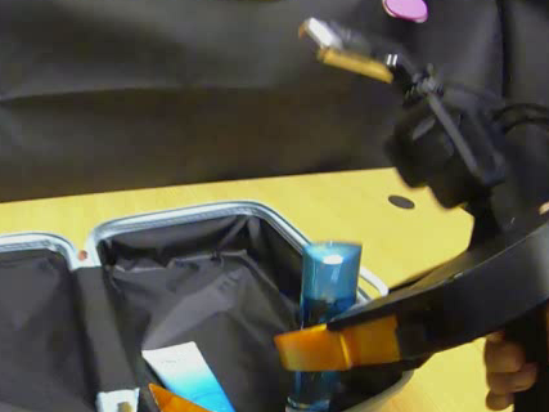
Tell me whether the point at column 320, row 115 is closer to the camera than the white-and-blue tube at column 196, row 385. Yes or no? no
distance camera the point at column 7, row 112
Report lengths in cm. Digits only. 44.5
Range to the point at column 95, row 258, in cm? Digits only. 34.2
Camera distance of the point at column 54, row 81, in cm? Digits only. 46.4
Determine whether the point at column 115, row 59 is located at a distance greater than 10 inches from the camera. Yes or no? yes
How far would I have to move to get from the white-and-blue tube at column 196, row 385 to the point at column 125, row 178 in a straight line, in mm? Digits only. 398
